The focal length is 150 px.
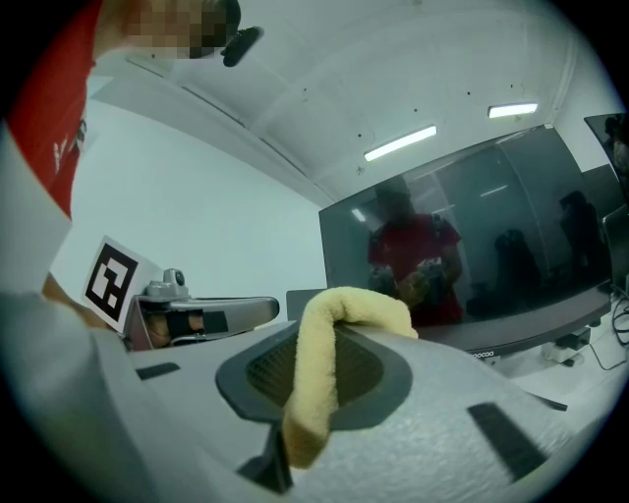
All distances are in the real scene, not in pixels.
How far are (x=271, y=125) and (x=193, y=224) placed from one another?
2204mm

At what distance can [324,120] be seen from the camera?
203.1cm

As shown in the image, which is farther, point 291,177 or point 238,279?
point 291,177

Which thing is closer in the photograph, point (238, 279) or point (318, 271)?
point (238, 279)

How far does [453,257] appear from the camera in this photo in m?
0.209

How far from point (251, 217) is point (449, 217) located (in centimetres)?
163.3

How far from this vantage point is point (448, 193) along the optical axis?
0.217m

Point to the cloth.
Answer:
[324, 373]

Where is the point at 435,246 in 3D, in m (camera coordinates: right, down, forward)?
(0.225, -0.002, 0.232)

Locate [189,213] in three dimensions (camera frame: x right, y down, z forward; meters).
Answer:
(-1.042, -0.278, 0.992)

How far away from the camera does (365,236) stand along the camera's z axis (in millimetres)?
329

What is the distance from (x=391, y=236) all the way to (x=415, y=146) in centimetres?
335.0

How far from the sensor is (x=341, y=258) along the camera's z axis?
360mm

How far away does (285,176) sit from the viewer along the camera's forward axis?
8.697 feet

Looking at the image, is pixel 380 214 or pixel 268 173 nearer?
pixel 380 214

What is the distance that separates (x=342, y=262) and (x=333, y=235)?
2.99 inches

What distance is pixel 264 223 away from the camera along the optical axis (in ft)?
5.430

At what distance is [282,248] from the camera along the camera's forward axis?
1778mm
